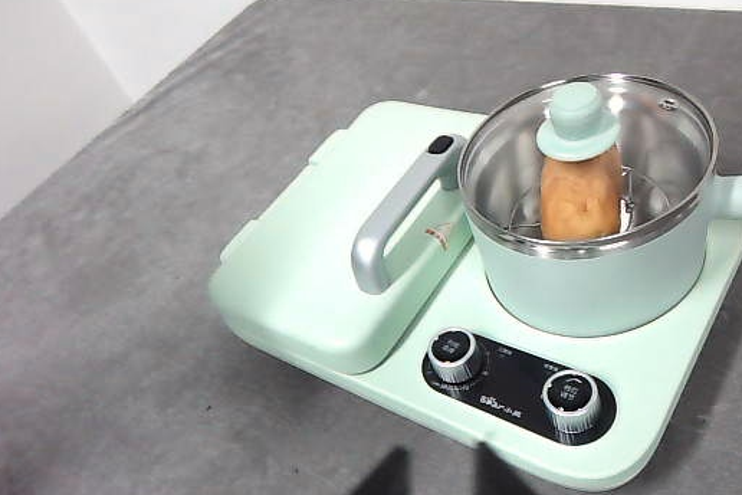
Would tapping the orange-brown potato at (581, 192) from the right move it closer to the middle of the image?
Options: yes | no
yes
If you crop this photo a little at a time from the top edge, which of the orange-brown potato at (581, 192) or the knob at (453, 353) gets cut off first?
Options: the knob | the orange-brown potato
the orange-brown potato
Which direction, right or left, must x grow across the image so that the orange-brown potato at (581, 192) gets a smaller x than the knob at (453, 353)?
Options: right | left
left
